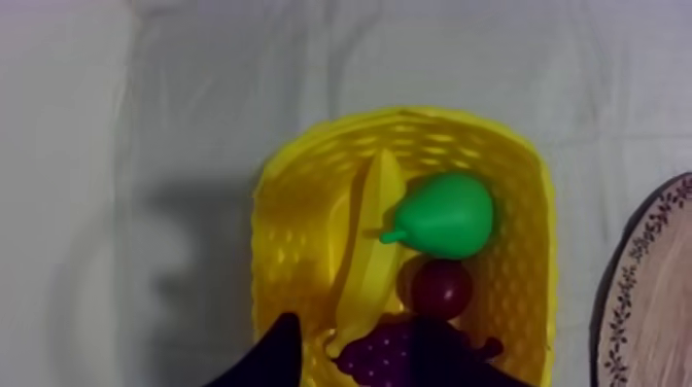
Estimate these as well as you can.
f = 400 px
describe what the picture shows A yellow basket holding toy fruit sits on a pale cloth, with dark gripper fingers reaching in at the bottom edge.
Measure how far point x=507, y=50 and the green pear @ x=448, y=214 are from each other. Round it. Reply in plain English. Roughly 18 centimetres.
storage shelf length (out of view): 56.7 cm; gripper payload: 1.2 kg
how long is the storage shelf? 56.7 cm
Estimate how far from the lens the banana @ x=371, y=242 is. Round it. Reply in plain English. The banana @ x=371, y=242 sits about 30 centimetres away.
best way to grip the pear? gently around its rounded body
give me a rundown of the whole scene A yellow woven-look basket on a light, creased cloth holds a yellow banana, a green pear, a small round dark red fruit and a purple bunch of grapes. Part of a round wooden board with a patterned rim shows at the right edge. Dark gripper fingers come in from the bottom, and a soft shadow falls on the cloth to the left.
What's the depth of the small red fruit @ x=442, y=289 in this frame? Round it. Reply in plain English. The small red fruit @ x=442, y=289 sits about 28 centimetres away.
